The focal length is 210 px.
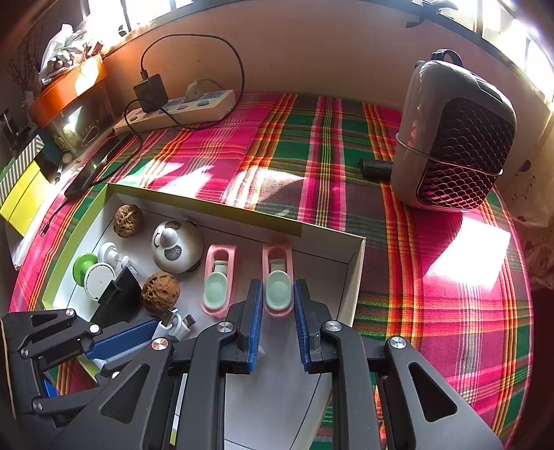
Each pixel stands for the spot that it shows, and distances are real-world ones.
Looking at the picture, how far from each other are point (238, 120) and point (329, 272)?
0.246m

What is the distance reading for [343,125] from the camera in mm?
250

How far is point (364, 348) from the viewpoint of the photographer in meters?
0.065

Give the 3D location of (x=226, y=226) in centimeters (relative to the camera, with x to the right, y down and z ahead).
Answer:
(-3.5, -0.4, 15.2)

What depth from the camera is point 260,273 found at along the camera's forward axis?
5.63 inches

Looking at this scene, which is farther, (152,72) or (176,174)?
(152,72)

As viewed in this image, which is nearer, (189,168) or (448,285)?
(448,285)

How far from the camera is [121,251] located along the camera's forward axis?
16.1cm

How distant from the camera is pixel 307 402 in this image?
95 mm

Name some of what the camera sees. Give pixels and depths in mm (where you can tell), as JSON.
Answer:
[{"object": "white power strip", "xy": [180, 110], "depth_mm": 271}, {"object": "black adapter", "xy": [150, 92], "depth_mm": 261}, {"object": "dark grille", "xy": [454, 145]}, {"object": "pink-and-green plaid cloth", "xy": [311, 162], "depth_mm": 208}]

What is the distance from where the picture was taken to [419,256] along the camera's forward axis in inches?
5.58

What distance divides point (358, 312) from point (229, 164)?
0.605ft

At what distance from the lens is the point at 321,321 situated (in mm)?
83

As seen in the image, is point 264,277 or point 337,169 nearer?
point 264,277

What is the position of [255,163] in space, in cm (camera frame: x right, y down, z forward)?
(-2.0, -7.0, 20.9)

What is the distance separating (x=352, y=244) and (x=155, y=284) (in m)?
0.125

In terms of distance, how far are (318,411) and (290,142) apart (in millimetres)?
248

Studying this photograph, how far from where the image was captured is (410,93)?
4.21 inches
